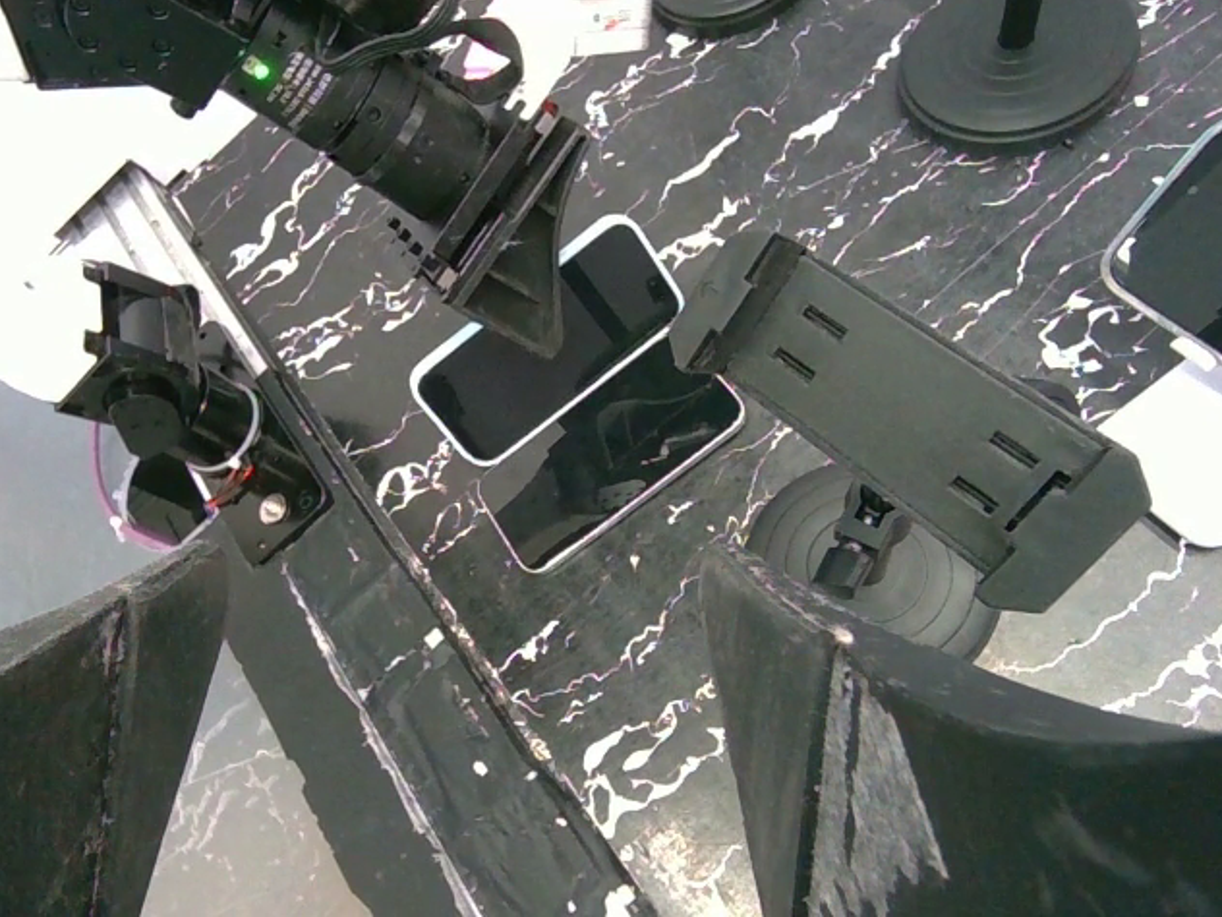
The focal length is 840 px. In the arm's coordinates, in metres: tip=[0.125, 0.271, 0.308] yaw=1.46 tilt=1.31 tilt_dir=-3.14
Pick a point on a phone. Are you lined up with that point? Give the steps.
Phone: pixel (494, 393)
Going straight down, the gripper lands at: (735, 725)
Error right in the picture ≈ -0.115 m
Error up in the picture ≈ 0.194 m
Picture right, in the arm's axes = (cos(yaw), sin(yaw)) = (cos(1.46), sin(1.46)) = (0.111, 0.994)
Picture up, in the arm's axes = (-sin(yaw), cos(yaw)) = (-0.994, 0.111)
Move = error right · picture right + error up · picture up = -0.115 · (0.111, 0.994) + 0.194 · (-0.994, 0.111) = (-0.206, -0.093) m
New position = tip + move = (0.125, 0.271) + (-0.206, -0.093) = (-0.081, 0.178) m
Length of the move = √((-0.206)² + (-0.093)²) = 0.226 m
Lined up (within 0.02 m)? 0.226 ≥ 0.02, so no
